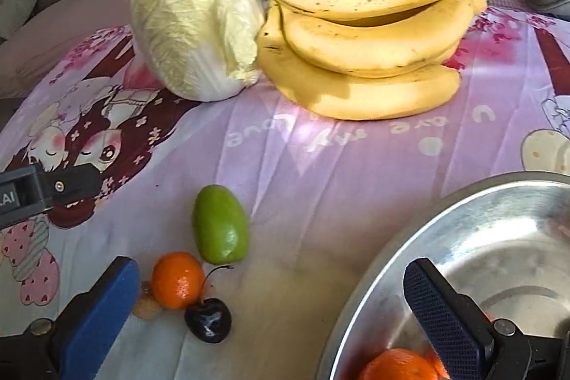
Does the steel bowl at (538, 248) need moving right or left to be centred horizontally in the frame?
(A) right
(B) left
B
Which horizontal direction in the frame leads the steel bowl at (538, 248) to the green fruit at (218, 217)?
(A) right
(B) left
B
Is the green fruit at (218, 217) narrower than a width of 0.6 in?
(A) Yes
(B) No
B
